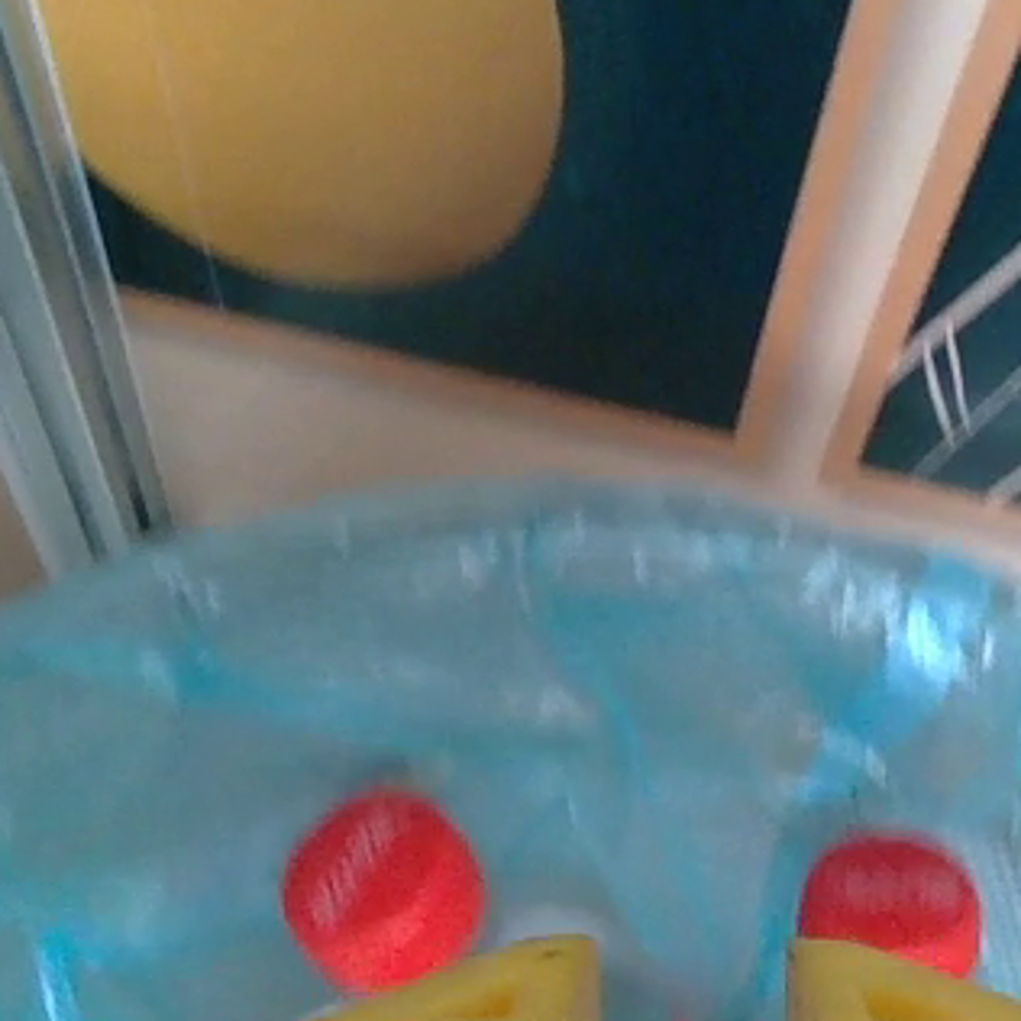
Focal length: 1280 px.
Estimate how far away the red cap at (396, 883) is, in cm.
19.5
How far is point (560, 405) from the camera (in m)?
0.436
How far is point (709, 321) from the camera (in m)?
0.394
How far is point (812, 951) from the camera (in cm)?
8.6
